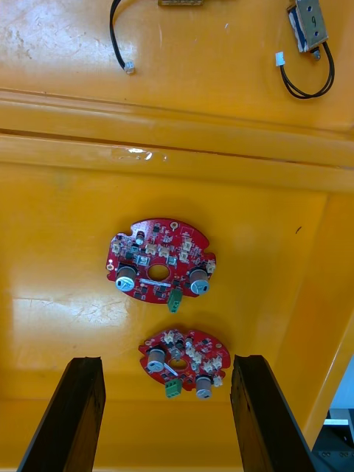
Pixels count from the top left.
The physical width of the silver cylinder at (203, 386) comes out to 15 millimetres.
The silver cylinder at (203, 386) and the red circuit board at (169, 243) sit about 163 millimetres from each other.
The red circuit board at (169, 243) has a depth from the camera of 239 millimetres.
